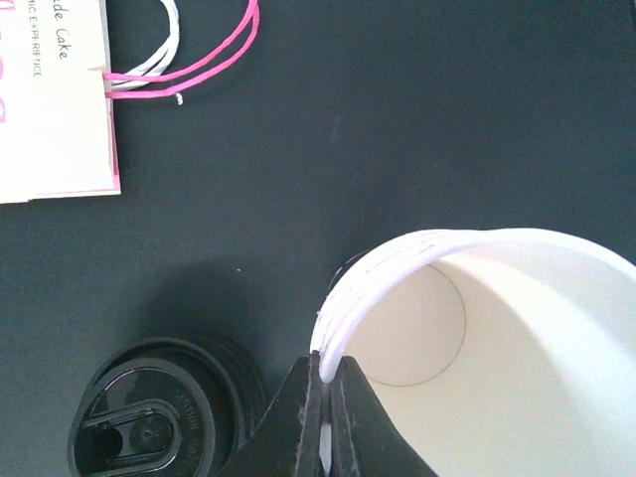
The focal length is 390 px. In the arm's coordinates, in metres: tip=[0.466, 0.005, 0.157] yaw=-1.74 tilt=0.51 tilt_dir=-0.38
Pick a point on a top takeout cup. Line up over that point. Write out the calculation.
Top takeout cup: pixel (496, 339)
Going straight down, the gripper lands at: (325, 375)
Error right in the picture: about 0.070 m
Error up in the picture: about -0.002 m
Picture right, in the arm's axes = (cos(yaw), sin(yaw)) = (cos(-1.74), sin(-1.74)) = (-0.168, -0.986)
Picture up, in the arm's axes = (-sin(yaw), cos(yaw)) = (0.986, -0.168)
Move = error right * picture right + error up * picture up = 0.070 * (-0.168, -0.986) + (-0.002) * (0.986, -0.168) = (-0.014, -0.069) m
Goal = tip + move = (0.466, 0.005) + (-0.014, -0.069) = (0.452, -0.064) m
Length of the move = sqrt((-0.014)^2 + (-0.069)^2) = 0.070 m
Already lined up (within 0.02 m)? 0.070 >= 0.02, so no
